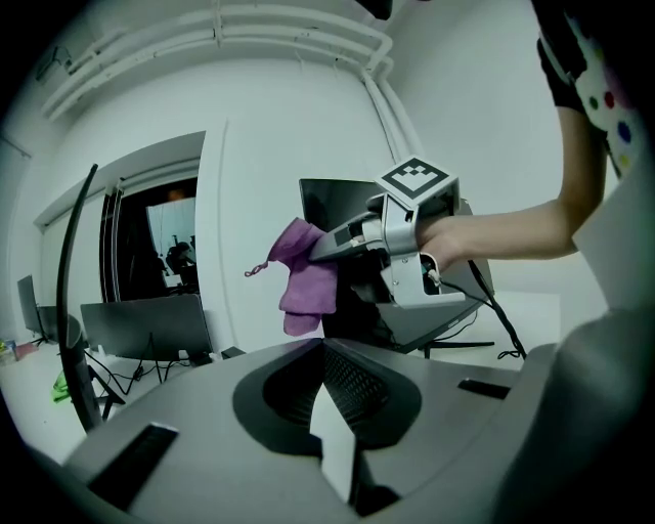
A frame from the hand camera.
**Find the real distance, not the image one, between pixel (253,153) and pixel (203,339).**
82.0 centimeters

**Please determine how far apart pixel (215,300) and pixel (304,250) are.**
54.0 centimeters

**How much distance separates the camera from pixel (203,339)?**
42.2 centimeters

**How far apart, point to point, are pixel (441,191) and pixel (393,225)?**
6.0 centimeters

**Depth reading at pixel (192,322)?**
41.6 centimeters

